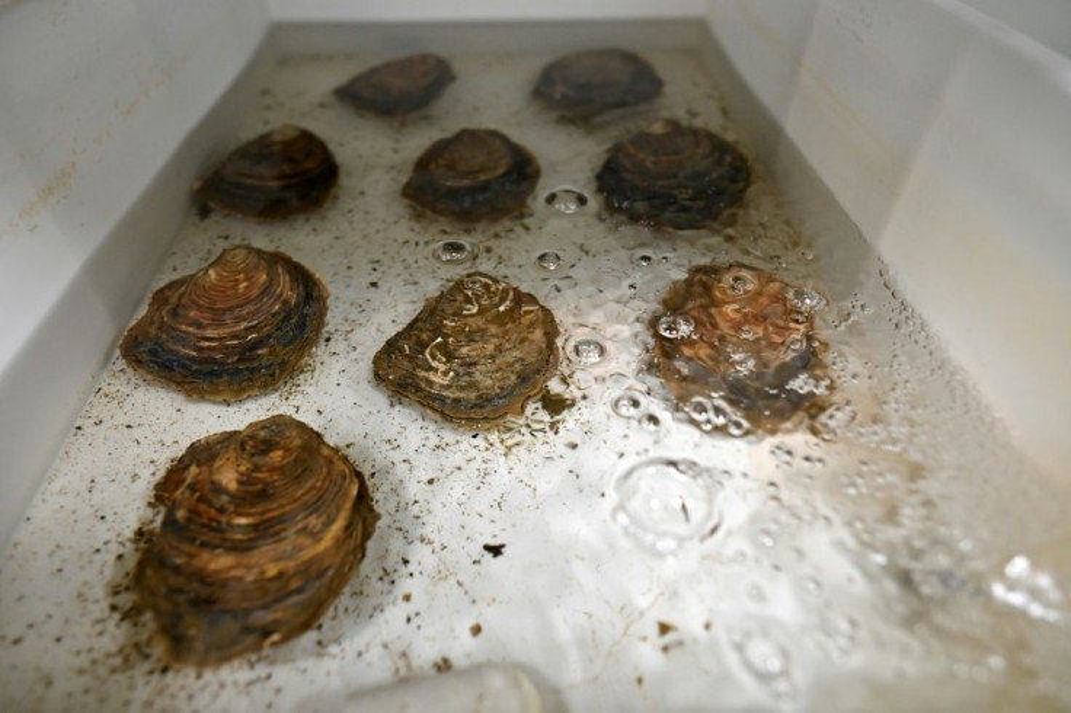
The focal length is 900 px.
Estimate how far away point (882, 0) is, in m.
0.363
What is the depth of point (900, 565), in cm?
28.8
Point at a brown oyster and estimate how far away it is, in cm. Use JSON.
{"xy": [251, 542], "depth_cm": 27.1}
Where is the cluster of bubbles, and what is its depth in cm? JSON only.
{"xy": [716, 415], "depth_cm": 32.9}
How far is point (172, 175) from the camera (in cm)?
41.3
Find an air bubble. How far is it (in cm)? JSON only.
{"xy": [665, 502], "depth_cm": 30.9}
